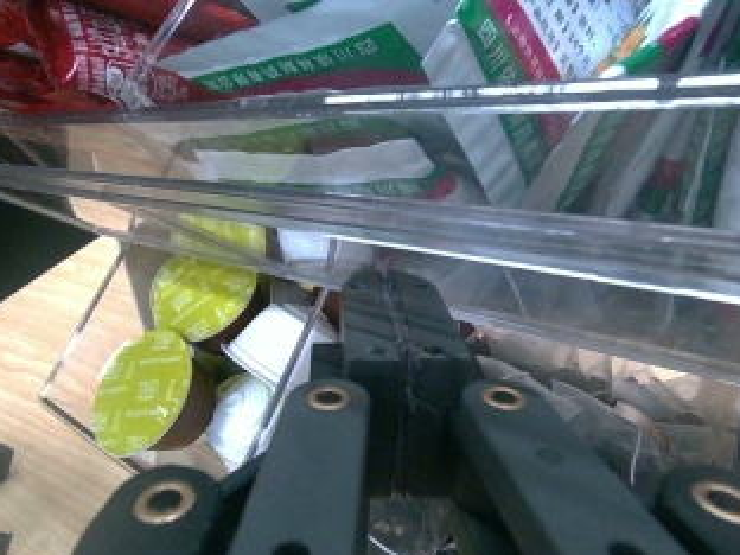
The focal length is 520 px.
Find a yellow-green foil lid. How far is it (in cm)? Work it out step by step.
Position in the image: (143, 387)
Edge pixels: (126, 453), (160, 329)
Span in the image = sqrt((160 - 126)**2 + (453 - 329)**2) = 129 px
Actual span ~ 5.2 cm
Distance from the camera = focal length * actual span / span in the image = 520 * 5.2 / 129 = 21.0 cm
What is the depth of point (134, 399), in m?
0.206
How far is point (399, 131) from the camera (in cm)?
9.1
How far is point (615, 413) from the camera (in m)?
0.165
